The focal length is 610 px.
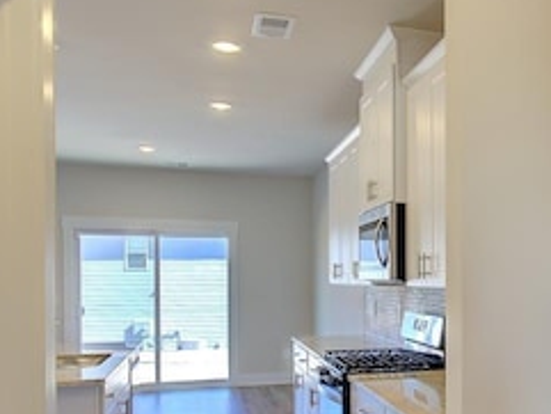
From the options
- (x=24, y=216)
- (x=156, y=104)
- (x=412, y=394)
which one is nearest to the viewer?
(x=24, y=216)

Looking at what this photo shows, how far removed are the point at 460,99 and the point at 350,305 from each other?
197 inches

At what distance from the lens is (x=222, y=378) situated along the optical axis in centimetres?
789

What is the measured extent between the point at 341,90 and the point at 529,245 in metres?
2.79

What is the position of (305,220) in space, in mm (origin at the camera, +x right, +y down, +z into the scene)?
(445, 194, 8086)

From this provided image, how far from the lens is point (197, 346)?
7913 mm

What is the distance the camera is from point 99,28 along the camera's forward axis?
3468mm

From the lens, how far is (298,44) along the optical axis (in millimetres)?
3432

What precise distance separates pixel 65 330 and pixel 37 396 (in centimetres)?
639

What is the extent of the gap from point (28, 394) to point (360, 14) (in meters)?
2.21

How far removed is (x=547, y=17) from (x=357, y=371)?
205 centimetres

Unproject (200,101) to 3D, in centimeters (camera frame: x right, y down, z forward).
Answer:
(-45, -70, 471)

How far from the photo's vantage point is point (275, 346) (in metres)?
7.92

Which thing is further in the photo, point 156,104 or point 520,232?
point 156,104

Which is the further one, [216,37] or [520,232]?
[216,37]

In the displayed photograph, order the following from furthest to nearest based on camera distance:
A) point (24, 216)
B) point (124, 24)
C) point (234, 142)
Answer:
point (234, 142)
point (124, 24)
point (24, 216)

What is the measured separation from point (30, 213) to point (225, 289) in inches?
261

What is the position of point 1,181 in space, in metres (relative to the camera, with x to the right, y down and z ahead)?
(-0.52, -0.04, 1.47)

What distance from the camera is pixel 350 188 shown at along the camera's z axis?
4.49 metres

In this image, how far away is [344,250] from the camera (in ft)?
15.2

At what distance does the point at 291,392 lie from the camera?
7.19 m

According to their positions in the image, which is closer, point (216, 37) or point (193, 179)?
point (216, 37)

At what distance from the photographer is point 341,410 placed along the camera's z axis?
305 centimetres
